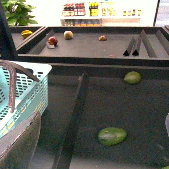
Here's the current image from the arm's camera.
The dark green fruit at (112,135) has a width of two inches.
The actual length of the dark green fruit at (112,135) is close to four inches.
